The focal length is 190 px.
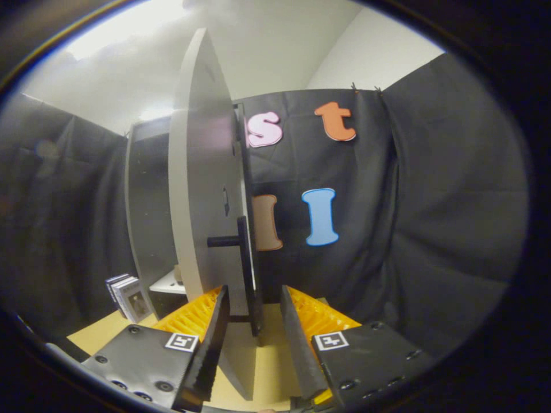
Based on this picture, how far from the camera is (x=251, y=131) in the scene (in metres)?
0.904

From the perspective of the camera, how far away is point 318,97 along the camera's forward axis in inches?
33.37

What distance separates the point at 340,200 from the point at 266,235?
402 mm

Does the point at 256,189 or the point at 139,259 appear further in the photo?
the point at 256,189

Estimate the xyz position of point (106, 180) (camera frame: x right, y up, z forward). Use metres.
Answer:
(-0.963, 0.187, 0.748)

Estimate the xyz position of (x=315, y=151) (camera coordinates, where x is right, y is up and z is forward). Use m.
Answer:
(0.197, 0.304, 0.853)

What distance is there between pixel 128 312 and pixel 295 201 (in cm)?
100.2

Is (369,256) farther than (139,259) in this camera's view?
Yes

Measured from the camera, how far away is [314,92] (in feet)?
2.806

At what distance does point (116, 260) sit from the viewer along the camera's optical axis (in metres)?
0.741

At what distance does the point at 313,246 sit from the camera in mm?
878

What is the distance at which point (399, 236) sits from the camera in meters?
0.710

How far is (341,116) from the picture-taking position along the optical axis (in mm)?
814

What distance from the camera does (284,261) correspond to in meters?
0.902

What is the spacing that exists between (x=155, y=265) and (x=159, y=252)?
65 mm

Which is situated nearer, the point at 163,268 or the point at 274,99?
the point at 163,268

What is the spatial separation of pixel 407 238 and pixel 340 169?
18.60 inches
